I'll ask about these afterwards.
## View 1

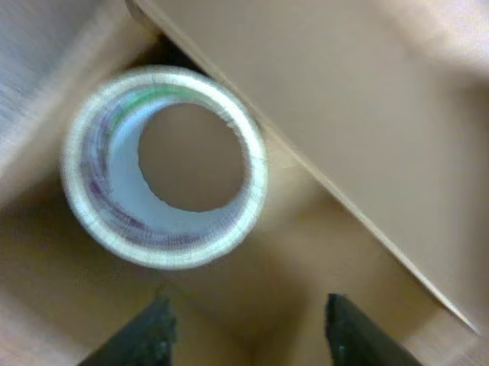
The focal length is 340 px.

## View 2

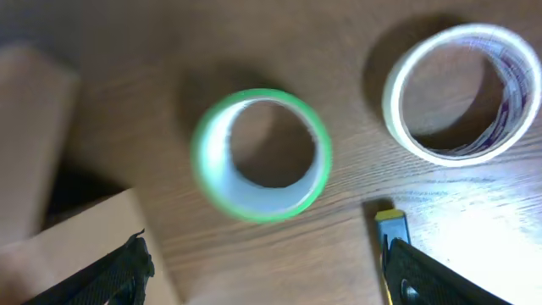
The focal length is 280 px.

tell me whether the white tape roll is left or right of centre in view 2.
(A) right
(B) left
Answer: A
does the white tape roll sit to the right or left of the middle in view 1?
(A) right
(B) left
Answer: B
